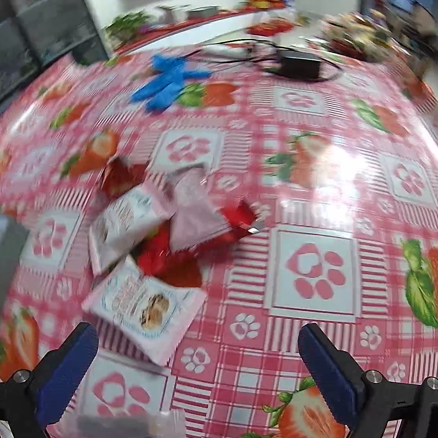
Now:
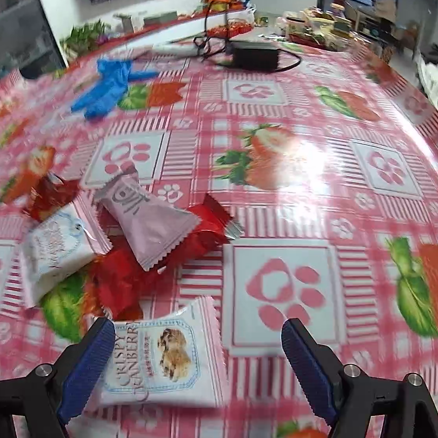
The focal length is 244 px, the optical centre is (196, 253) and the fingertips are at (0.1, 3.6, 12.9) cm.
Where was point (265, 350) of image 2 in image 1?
[297, 313]
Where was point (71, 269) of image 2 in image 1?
[139, 239]
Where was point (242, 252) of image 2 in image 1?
[284, 235]
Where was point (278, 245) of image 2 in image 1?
[312, 233]
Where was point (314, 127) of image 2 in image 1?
[349, 138]
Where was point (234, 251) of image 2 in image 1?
[278, 234]
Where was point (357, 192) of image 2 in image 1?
[380, 197]
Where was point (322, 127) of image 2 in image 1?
[356, 138]
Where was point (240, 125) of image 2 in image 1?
[286, 131]
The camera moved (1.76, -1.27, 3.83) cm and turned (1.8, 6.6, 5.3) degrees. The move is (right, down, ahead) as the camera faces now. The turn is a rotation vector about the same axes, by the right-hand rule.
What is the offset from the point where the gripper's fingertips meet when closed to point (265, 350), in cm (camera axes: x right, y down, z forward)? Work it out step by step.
Same point in image 1: (297, 313)
Lens distortion: too large to triangulate
Depth by eye ≈ 12.5 cm
Right of the camera ≈ 3.8 cm
Down from the camera ≈ 5.4 cm
From the fingertips = (right, down, depth) - fingertips = (3.8, 5.4, 12.5) - (0.1, 3.6, 12.9) = (3.7, 1.8, -0.4) cm
Is that point where the fingertips would close? maybe
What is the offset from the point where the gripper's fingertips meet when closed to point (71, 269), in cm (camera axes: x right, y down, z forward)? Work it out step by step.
Same point in image 1: (139, 239)
Lens distortion: too large to triangulate
Depth by eye ≈ 14.7 cm
Right of the camera ≈ -8.3 cm
Down from the camera ≈ 1.0 cm
From the fingertips = (right, down, depth) - fingertips = (-8.3, 1.0, 14.7) - (0.1, 3.6, 12.9) = (-8.4, -2.6, 1.8) cm
Is that point where the fingertips would close? no
